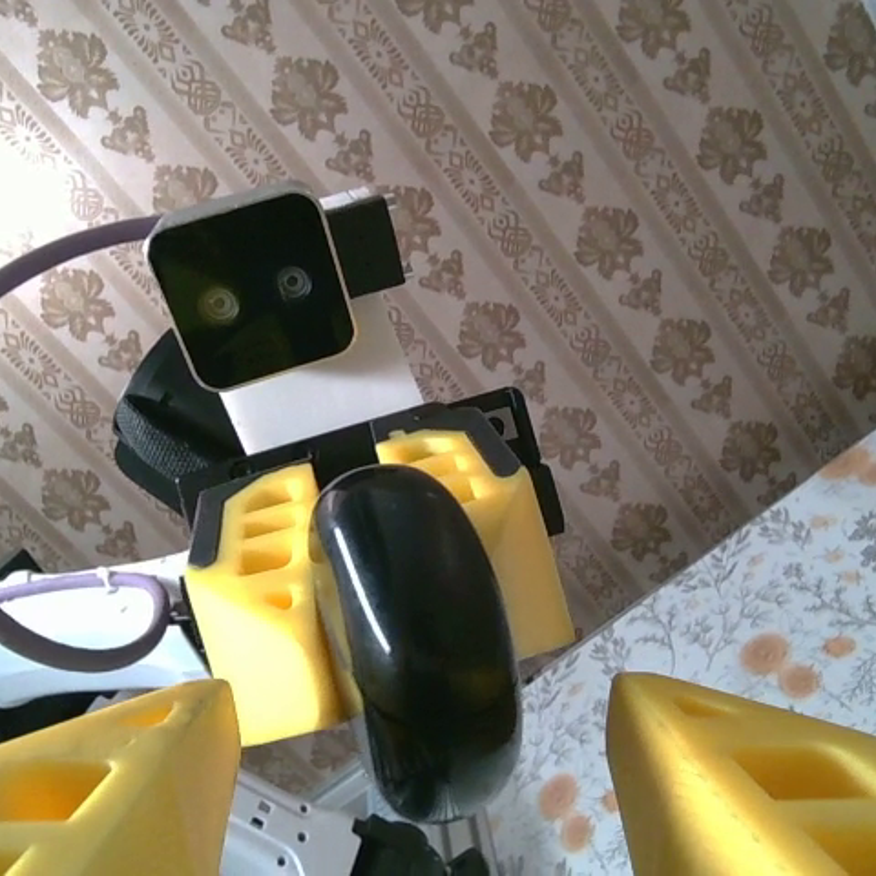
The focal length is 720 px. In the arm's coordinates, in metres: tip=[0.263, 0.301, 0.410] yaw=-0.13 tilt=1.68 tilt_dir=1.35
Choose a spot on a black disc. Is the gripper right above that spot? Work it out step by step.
Black disc: pixel (418, 639)
Where the gripper would land: (423, 708)
Offset right in the picture ≈ 0.007 m
Offset up in the picture ≈ -0.003 m
Picture right, in the arm's axes = (cos(yaw), sin(yaw)) = (cos(-0.13), sin(-0.13)) = (0.992, -0.130)
Picture up, in the arm's axes = (-sin(yaw), cos(yaw)) = (0.130, 0.992)
Move = offset right × picture right + offset up × picture up = 0.007 × (0.992, -0.130) + (-0.003) × (0.130, 0.992) = (0.007, -0.004) m
Target = tip + move = (0.263, 0.301) + (0.007, -0.004) = (0.270, 0.297) m
Distance to move = √(0.007² + (-0.004)²) = 0.008 m
Lined up (within 0.02 m)? 0.008 < 0.02, so yes
